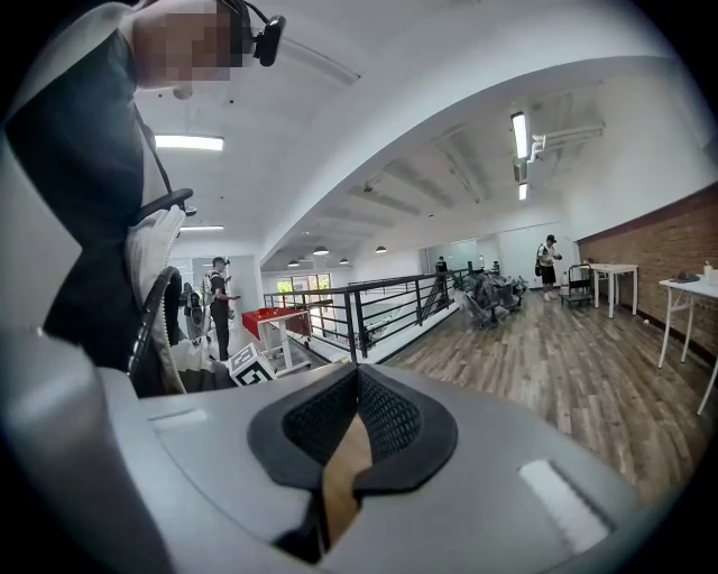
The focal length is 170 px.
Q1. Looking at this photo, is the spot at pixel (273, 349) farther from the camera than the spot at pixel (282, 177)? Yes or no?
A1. No

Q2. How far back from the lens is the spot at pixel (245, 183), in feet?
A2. About 10.7 feet

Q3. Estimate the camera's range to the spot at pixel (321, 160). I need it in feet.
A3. About 6.5 feet

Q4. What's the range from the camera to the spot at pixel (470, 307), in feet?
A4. About 8.3 feet

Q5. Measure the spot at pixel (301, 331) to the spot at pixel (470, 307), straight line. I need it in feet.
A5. About 8.7 feet

